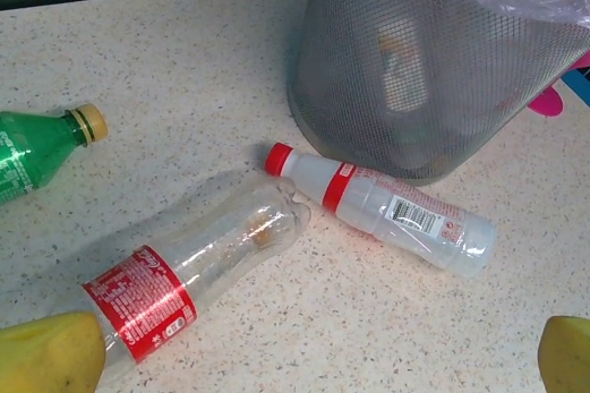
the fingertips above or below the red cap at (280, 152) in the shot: Below.
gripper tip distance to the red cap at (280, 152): 0.31 m.
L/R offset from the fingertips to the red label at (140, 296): Left 0.11 m.
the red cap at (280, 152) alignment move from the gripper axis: Left 0.04 m, down 0.09 m.
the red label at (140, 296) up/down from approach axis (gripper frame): Down 0.11 m.
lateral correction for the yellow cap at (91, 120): Left.
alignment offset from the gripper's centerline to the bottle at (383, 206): Right 0.05 m, down 0.12 m.
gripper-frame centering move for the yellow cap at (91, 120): Left 0.18 m, down 0.04 m.
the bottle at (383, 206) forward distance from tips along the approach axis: 0.25 m.
